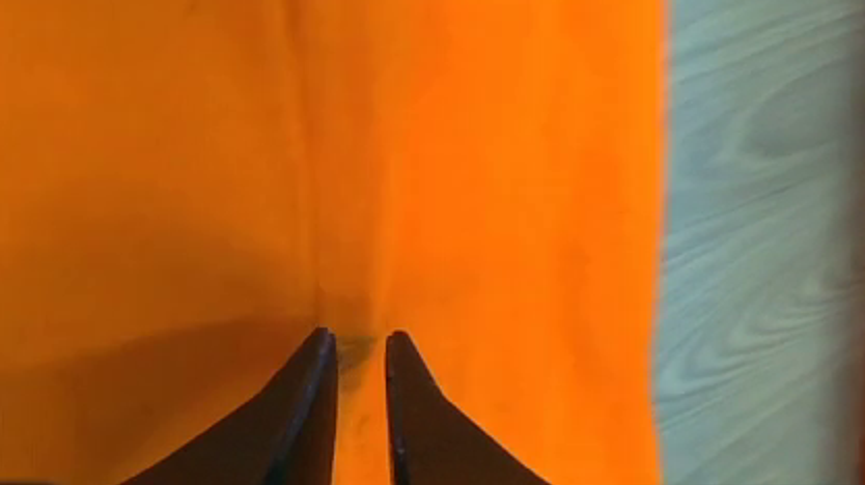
Prompt: Can you tell me the distance from the gripper's fingers to the orange t-shirt at pixel [34, 50]?
Response: 73 millimetres

